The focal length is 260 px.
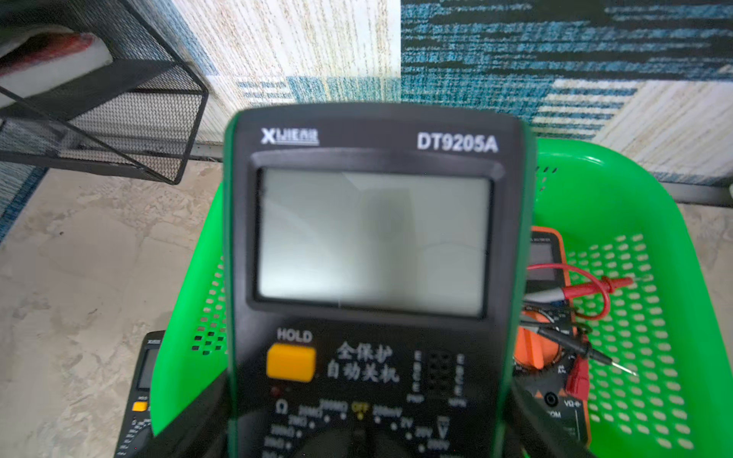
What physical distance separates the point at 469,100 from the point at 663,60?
0.475ft

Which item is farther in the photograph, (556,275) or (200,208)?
(200,208)

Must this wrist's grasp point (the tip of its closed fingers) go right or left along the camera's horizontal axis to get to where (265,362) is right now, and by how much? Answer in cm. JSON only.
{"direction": "left", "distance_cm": 2.7}

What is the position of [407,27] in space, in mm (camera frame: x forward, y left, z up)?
(224, -40, 163)

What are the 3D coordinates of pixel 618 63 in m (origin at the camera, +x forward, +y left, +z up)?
(0.215, -0.216, 0.128)

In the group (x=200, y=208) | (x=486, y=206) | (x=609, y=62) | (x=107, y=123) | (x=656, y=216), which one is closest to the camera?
(x=486, y=206)

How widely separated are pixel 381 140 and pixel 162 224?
0.43 m

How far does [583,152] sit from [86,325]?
58.3cm

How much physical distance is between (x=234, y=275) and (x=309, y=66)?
0.27m

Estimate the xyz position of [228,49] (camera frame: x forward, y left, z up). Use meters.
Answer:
(0.274, 0.142, 0.178)

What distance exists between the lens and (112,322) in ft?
1.08

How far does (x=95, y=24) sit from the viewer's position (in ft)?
0.89

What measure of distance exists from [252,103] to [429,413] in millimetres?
367

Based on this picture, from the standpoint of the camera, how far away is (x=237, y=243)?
70mm

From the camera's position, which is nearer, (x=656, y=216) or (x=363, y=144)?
(x=363, y=144)

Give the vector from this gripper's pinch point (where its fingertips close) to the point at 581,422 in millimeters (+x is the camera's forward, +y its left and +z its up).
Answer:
(105, -171, -92)

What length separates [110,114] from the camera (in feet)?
1.35

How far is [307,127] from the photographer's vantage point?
6.6 cm

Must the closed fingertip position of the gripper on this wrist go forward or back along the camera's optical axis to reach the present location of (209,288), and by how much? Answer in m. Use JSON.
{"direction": "forward", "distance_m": 0.134}

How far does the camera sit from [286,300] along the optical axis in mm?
71

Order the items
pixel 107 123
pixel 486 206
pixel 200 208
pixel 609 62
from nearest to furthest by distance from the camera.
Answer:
pixel 486 206
pixel 609 62
pixel 200 208
pixel 107 123

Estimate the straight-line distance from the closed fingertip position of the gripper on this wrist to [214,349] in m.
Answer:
0.20

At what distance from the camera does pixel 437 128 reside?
0.06m

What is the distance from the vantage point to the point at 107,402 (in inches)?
11.66

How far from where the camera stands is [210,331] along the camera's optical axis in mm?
230

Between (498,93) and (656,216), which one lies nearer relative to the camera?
(656,216)
